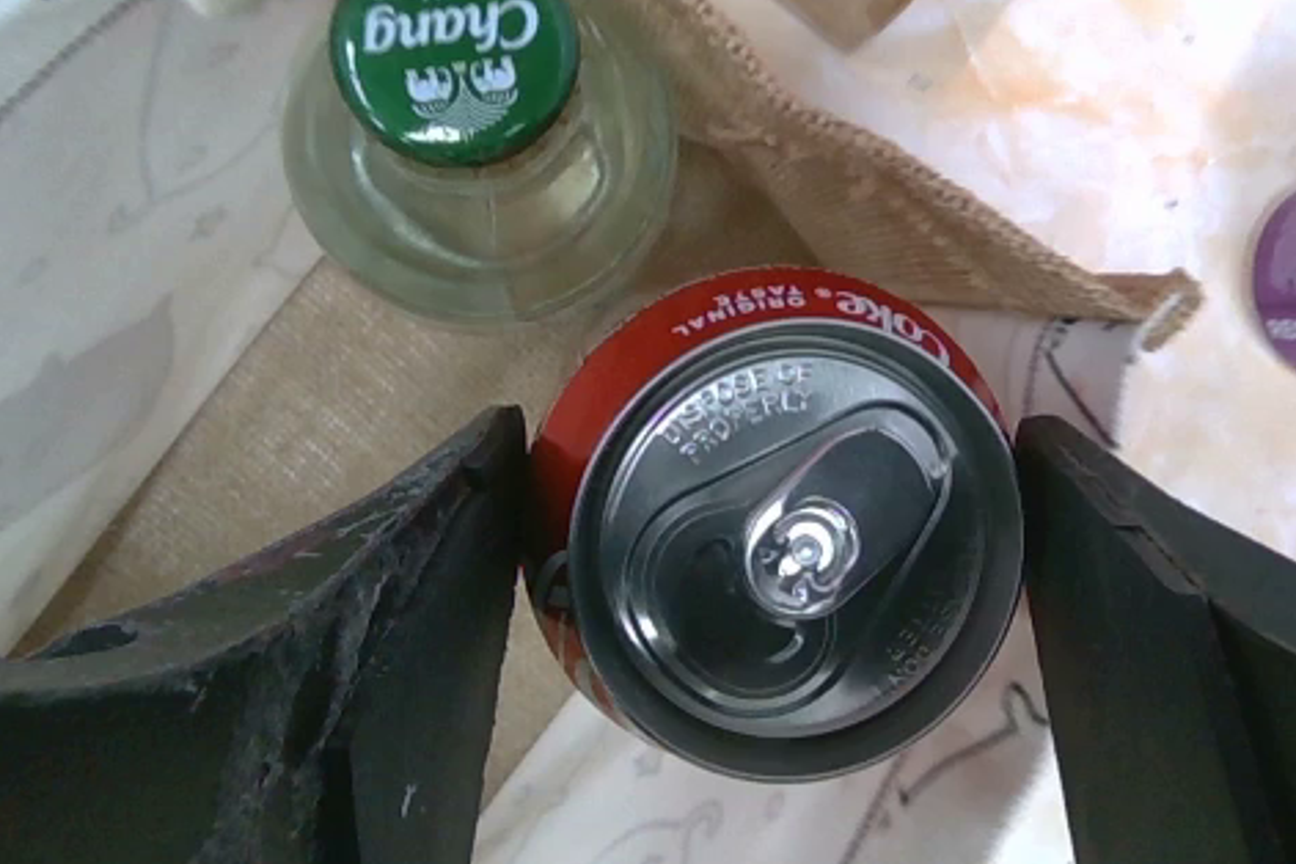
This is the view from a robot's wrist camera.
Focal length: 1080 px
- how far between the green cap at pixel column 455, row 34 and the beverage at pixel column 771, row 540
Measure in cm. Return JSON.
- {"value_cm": 6.6}
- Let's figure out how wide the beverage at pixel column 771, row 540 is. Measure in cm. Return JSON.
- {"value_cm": 5.8}
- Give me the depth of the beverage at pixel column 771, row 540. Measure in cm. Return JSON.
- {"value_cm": 11.9}
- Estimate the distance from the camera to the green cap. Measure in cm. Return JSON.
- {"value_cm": 11.8}
